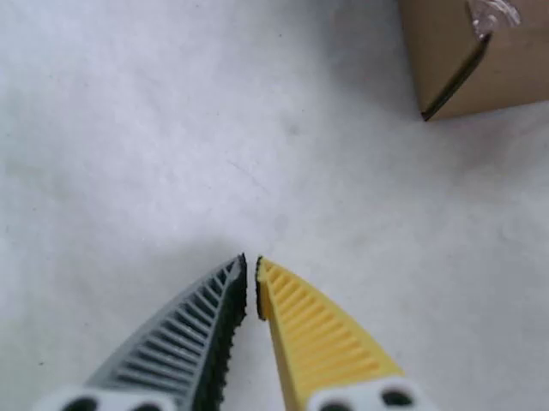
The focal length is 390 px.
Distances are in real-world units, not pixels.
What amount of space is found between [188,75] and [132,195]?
65 mm

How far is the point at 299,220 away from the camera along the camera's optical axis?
17.6 cm

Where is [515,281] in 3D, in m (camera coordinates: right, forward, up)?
(0.098, 0.158, -0.030)

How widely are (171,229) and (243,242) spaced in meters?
0.035

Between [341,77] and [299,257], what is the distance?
0.086 m

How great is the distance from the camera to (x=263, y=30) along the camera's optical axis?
187 mm

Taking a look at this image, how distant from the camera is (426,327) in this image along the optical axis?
16.2 cm

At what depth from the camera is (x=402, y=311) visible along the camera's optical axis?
0.539 feet

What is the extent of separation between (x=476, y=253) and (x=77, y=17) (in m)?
0.228

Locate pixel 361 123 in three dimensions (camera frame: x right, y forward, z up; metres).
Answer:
(0.039, 0.174, 0.038)

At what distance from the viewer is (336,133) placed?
178 mm

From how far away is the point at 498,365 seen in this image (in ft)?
0.513

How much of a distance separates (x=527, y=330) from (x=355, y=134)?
10.7cm

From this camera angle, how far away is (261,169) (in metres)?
0.182

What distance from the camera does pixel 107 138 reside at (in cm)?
19.5

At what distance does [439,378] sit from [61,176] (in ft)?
0.645

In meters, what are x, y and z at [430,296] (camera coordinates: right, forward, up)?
(0.066, 0.164, -0.037)

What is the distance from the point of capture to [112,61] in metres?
0.200
